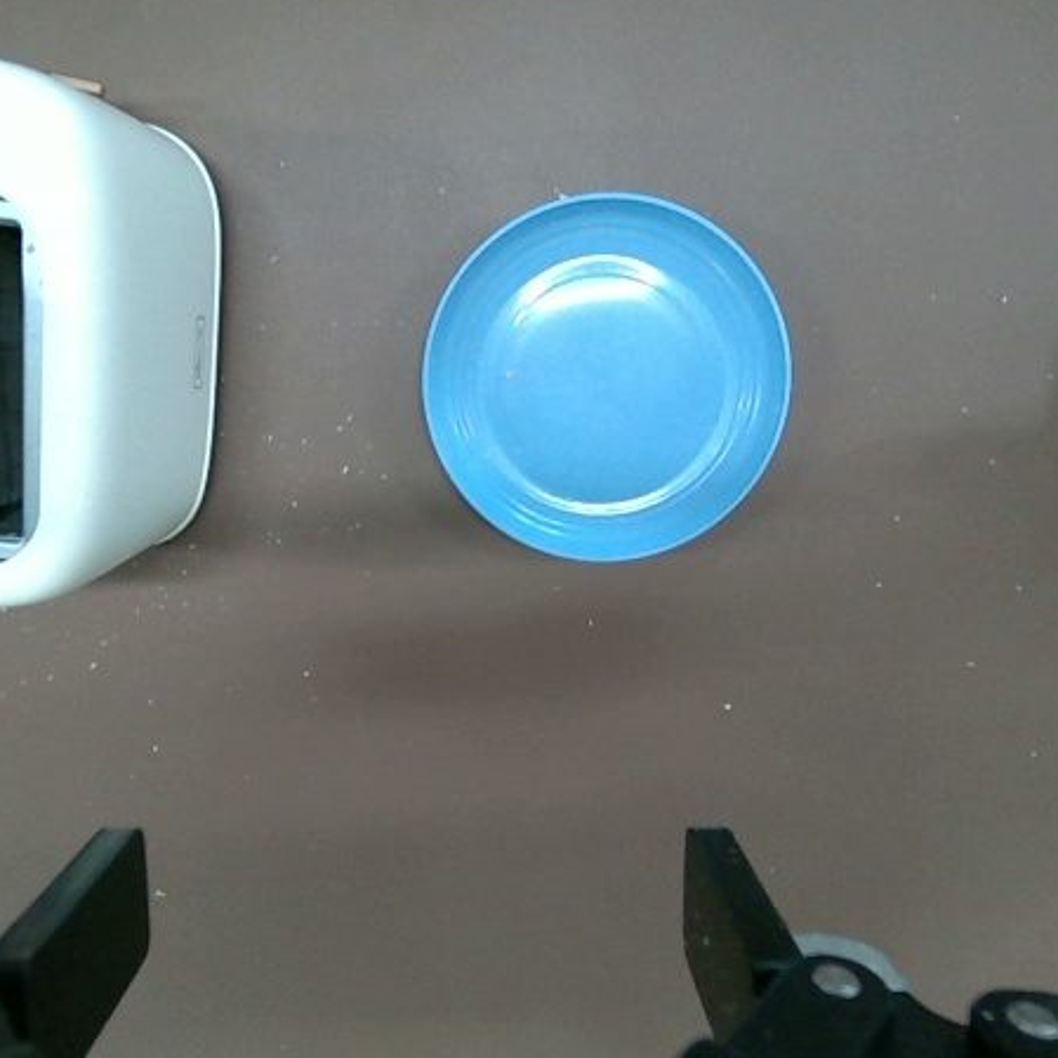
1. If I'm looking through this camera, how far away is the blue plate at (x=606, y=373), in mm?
511
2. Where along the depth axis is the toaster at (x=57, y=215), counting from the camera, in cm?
34.9
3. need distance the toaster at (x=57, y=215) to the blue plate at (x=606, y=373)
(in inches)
11.3
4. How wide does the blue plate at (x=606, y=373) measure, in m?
0.197
